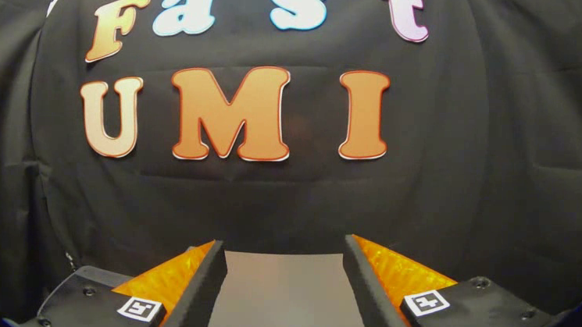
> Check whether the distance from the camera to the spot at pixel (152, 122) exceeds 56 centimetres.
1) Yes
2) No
1) Yes
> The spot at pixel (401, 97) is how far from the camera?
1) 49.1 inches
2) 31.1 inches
2) 31.1 inches
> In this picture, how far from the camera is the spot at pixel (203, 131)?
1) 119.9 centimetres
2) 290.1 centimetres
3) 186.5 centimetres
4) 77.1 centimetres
4) 77.1 centimetres
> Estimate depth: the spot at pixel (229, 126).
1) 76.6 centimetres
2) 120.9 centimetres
1) 76.6 centimetres
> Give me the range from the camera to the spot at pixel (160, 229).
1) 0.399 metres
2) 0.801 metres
2) 0.801 metres
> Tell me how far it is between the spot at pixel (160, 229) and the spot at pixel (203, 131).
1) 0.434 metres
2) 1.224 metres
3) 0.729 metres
1) 0.434 metres
